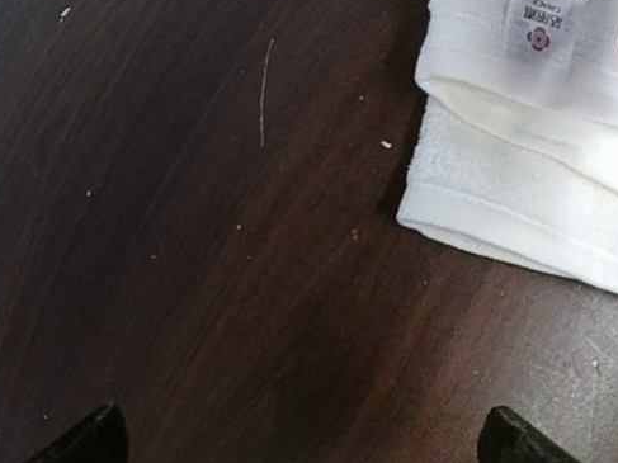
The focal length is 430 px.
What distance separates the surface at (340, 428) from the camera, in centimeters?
Approximately 16.1 centimeters

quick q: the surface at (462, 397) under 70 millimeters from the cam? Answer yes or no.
No

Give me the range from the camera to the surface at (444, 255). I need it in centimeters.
Approximately 16.1 centimeters

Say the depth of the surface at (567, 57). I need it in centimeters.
Approximately 13.8 centimeters

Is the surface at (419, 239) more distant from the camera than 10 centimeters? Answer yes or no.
Yes

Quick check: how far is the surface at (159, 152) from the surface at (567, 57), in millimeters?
Approximately 187 millimeters

